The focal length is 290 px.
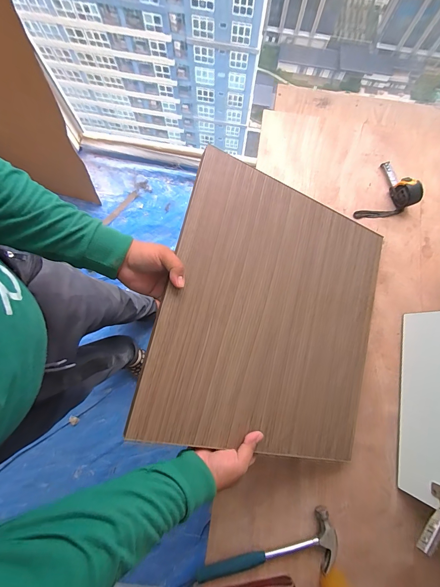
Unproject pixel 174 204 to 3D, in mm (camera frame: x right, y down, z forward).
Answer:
(-210, -413, 1342)

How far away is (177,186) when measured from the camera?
4.423 feet

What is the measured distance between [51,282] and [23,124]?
0.788 metres

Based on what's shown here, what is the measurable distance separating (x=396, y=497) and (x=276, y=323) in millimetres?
429

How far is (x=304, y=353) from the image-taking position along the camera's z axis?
54.6 centimetres

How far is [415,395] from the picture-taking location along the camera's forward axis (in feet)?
1.883

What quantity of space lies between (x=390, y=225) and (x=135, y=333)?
1.000 m

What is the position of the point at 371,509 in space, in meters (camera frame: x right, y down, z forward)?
(0.297, 0.425, 0.569)

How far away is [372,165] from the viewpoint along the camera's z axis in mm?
690

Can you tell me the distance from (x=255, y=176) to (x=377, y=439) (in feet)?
1.888

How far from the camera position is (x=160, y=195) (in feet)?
4.410

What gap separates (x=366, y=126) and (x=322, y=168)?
0.158 meters

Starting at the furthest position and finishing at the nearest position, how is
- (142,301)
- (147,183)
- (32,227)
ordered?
(147,183), (142,301), (32,227)

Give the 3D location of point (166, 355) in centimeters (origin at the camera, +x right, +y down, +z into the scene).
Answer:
(-7.8, 9.0, 42.1)

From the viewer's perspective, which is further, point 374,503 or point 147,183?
point 147,183

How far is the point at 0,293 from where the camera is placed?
30.6 centimetres

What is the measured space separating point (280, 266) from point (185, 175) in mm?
1003

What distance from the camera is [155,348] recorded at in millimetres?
420

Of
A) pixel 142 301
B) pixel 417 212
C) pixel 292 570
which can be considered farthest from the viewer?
pixel 142 301

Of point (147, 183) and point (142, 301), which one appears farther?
point (147, 183)

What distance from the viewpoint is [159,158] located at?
1353 mm

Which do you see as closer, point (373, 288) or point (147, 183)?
point (373, 288)

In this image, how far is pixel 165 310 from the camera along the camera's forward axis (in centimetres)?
43.6
